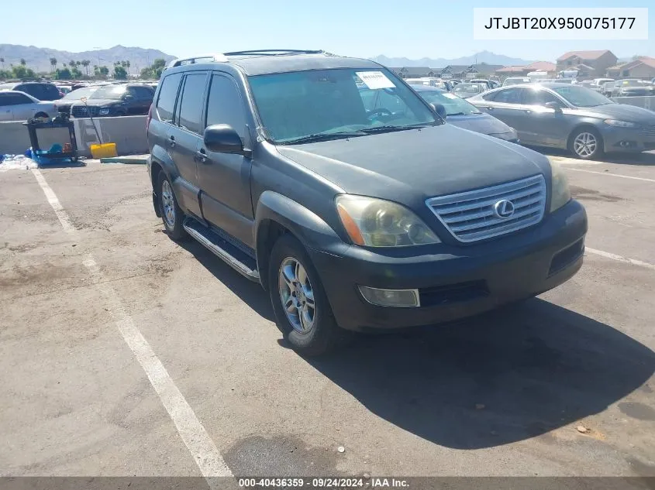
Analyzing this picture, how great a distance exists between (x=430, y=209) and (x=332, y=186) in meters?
0.62

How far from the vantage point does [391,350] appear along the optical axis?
411 centimetres

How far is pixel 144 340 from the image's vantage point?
4457 millimetres

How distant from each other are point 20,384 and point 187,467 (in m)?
1.61

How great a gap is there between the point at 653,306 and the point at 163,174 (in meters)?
5.09

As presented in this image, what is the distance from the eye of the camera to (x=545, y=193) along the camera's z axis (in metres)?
3.84

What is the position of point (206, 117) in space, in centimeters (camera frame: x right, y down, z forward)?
(-108, -115, 525)

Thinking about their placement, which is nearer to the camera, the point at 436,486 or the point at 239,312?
the point at 436,486

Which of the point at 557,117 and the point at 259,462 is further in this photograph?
the point at 557,117

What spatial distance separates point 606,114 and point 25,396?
11.7 m

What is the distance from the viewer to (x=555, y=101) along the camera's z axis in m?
12.7

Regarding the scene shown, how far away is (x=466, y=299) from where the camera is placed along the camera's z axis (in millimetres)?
3363

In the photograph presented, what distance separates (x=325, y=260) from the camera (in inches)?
137

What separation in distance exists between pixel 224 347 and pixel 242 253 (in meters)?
1.06

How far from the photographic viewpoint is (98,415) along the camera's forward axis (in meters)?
3.52

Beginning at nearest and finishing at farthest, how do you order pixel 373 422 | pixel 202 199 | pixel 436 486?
pixel 436 486, pixel 373 422, pixel 202 199

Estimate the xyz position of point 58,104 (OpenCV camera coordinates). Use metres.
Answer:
(-8.97, -4.68, 19.56)

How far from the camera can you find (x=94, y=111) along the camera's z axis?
18.1m

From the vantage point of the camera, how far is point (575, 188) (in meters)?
9.09

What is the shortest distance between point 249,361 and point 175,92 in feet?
11.2

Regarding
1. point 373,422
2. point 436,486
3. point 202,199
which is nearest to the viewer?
point 436,486

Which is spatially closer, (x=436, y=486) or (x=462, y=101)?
(x=436, y=486)

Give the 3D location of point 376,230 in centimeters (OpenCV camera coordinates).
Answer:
(28, -8, 338)
